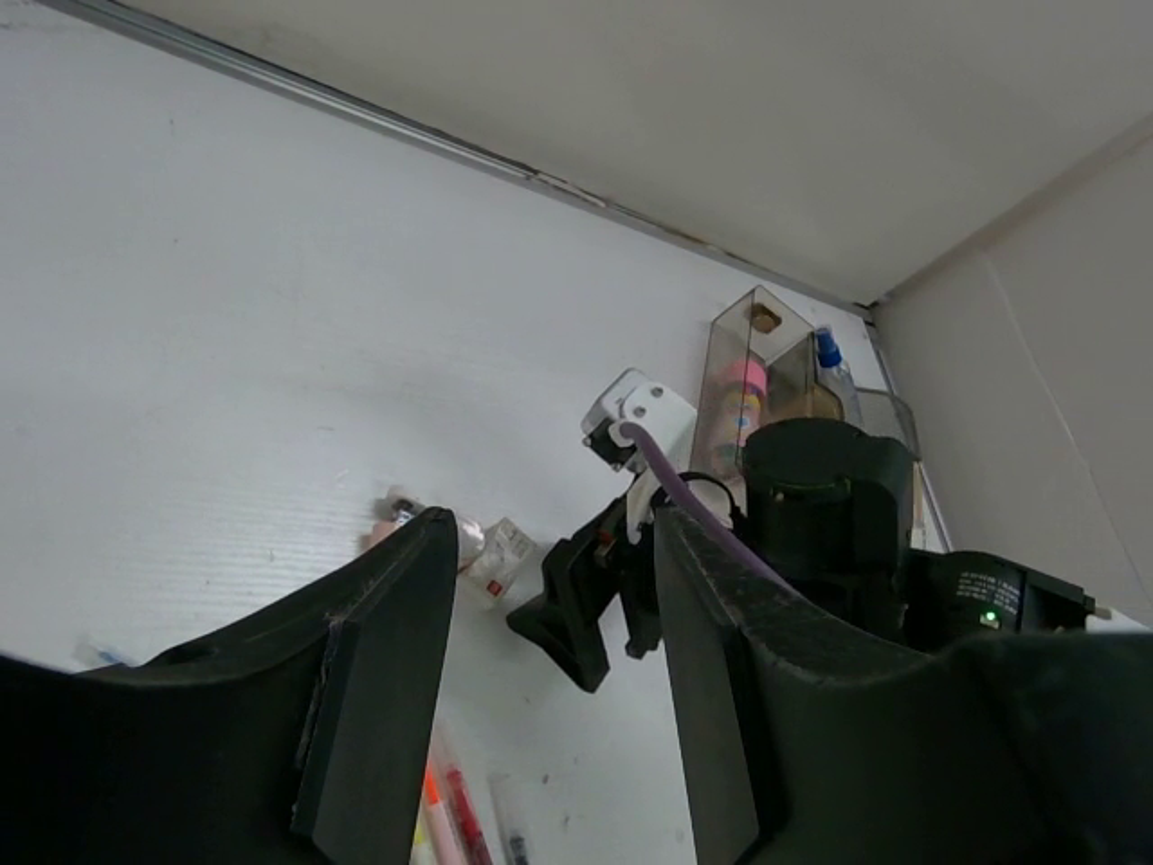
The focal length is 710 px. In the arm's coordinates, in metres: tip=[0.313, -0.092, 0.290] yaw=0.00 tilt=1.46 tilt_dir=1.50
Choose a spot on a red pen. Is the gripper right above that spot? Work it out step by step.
Red pen: at (445, 761)
Where the gripper would land: (258, 723)
Error right in the image ≈ 0.103 m
Error up in the image ≈ -0.010 m
Image right, in the arm's axes = (cos(yaw), sin(yaw)) = (cos(0.00), sin(0.00)) = (1.000, 0.000)
Image up, in the arm's axes = (-sin(yaw), cos(yaw)) = (0.000, 1.000)
Move = error right * image right + error up * image up = 0.103 * (1.000, 0.000) + (-0.010) * (0.000, 1.000) = (0.103, -0.010) m
Target = tip + move = (0.313, -0.092) + (0.103, -0.010) = (0.416, -0.102) m
Distance to move = sqrt(0.103^2 + (-0.010)^2) = 0.103 m
Lined up (within 0.02 m)? 0.103 >= 0.02, so no
